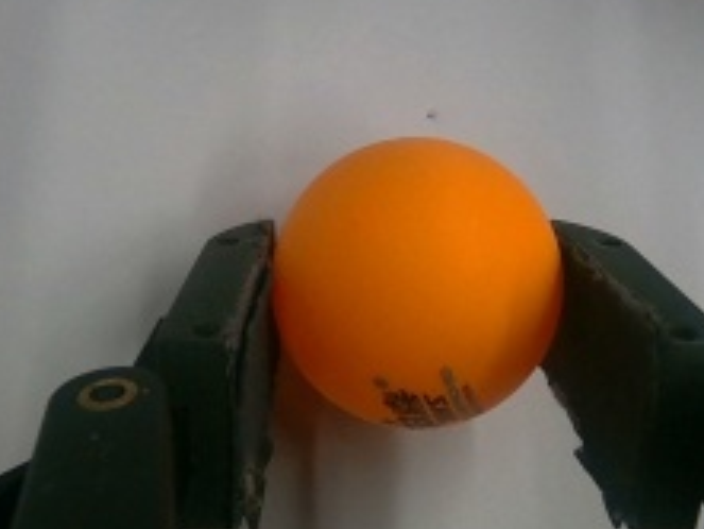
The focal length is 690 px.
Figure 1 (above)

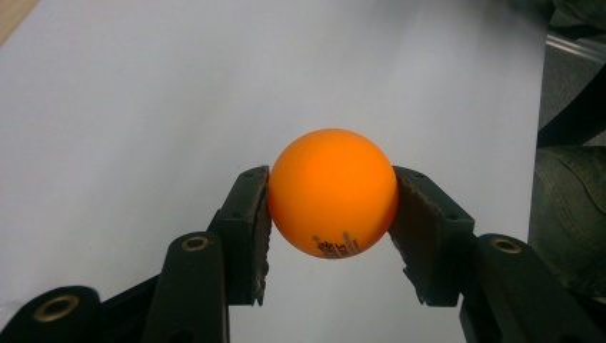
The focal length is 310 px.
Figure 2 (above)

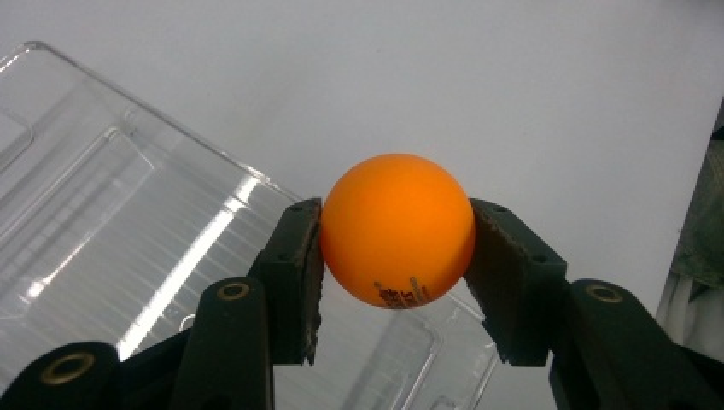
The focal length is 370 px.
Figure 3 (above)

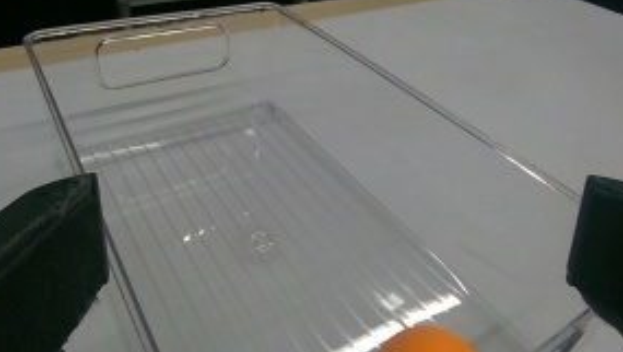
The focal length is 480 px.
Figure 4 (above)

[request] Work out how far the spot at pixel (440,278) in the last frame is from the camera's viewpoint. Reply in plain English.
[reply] From the lens, the spot at pixel (440,278) in the last frame is about 0.252 m away.
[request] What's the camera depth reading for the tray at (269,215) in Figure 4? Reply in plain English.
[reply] The range from the camera to the tray at (269,215) in Figure 4 is 0.273 m.
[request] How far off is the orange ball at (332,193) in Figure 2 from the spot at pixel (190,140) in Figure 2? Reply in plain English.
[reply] The distance of the spot at pixel (190,140) in Figure 2 from the orange ball at (332,193) in Figure 2 is about 0.231 m.
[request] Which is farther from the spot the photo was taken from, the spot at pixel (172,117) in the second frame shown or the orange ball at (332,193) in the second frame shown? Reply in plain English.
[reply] Of the spot at pixel (172,117) in the second frame shown and the orange ball at (332,193) in the second frame shown, the one sitting further away is the spot at pixel (172,117) in the second frame shown.
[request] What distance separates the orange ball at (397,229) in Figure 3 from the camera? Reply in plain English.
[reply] Measured from the camera, the orange ball at (397,229) in Figure 3 is 0.072 m away.
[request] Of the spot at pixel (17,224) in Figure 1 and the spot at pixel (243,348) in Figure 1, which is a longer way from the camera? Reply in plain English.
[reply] Measured from the camera, the farther of the spot at pixel (17,224) in Figure 1 and the spot at pixel (243,348) in Figure 1 is the spot at pixel (17,224) in Figure 1.
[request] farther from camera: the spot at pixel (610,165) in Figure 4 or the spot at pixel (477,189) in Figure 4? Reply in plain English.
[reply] For the spot at pixel (610,165) in Figure 4 versus the spot at pixel (477,189) in Figure 4, the deeper object is the spot at pixel (610,165) in Figure 4.
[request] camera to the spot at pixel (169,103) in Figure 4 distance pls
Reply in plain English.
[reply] The z-distance from the camera to the spot at pixel (169,103) in Figure 4 is 0.345 m.
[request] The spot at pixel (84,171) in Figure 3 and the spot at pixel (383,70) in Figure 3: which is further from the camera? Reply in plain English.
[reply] Between the spot at pixel (383,70) in Figure 3 and the spot at pixel (84,171) in Figure 3, the one that lies farther from the camera is the spot at pixel (383,70) in Figure 3.
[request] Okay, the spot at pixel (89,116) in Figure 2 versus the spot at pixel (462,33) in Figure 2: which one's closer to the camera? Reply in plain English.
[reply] Between the spot at pixel (89,116) in Figure 2 and the spot at pixel (462,33) in Figure 2, the one more in the foreground is the spot at pixel (89,116) in Figure 2.
